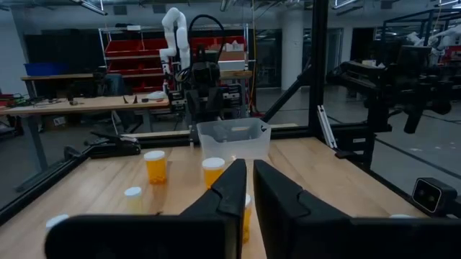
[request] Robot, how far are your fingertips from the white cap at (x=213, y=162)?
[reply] 35.9 cm
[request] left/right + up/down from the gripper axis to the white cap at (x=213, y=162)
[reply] left: 4.8 cm, then down: 16.0 cm
